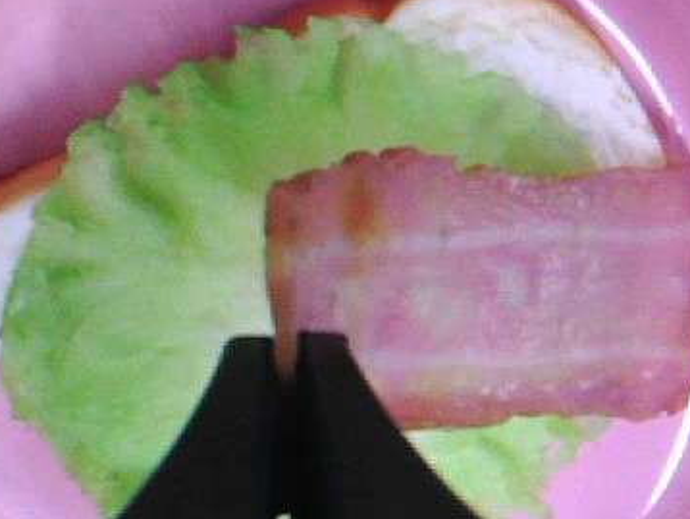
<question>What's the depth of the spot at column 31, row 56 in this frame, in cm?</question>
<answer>17.1 cm.</answer>
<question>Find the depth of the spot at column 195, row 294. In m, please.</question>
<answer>0.172 m.</answer>
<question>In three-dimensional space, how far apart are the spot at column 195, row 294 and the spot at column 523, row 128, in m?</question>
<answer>0.067 m.</answer>
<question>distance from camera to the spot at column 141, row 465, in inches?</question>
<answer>7.3 in.</answer>
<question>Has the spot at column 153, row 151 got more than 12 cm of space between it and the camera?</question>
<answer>Yes.</answer>
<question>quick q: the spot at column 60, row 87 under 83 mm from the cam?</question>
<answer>No.</answer>
